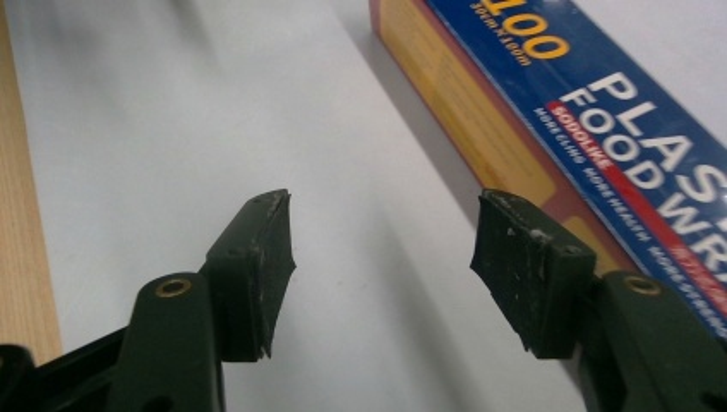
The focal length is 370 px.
Out of the surface at (458,107) and the box at pixel (602,112), which one is the farther away?
Options: the surface at (458,107) | the box at pixel (602,112)
the surface at (458,107)
From the camera's viewpoint, is the surface at (523,31) closer in than the surface at (331,105)?
Options: Yes | No
Yes
The surface at (559,119) to the surface at (458,107), how far?
Options: 187mm | 92mm | 46mm
46mm
Depth to the surface at (388,110), please.
Options: 107mm | 190mm | 600mm | 337mm
190mm
Do you think the surface at (475,115) or the surface at (559,119) is closer to the camera?
Options: the surface at (475,115) | the surface at (559,119)
the surface at (559,119)
What is the distance between the box at pixel (602,112) and the surface at (523,31), measured point to point?
Options: 27mm | 42mm
42mm
Give the 3D distance separating the surface at (475,115) and the surface at (486,43).
Options: 27mm | 58mm
27mm
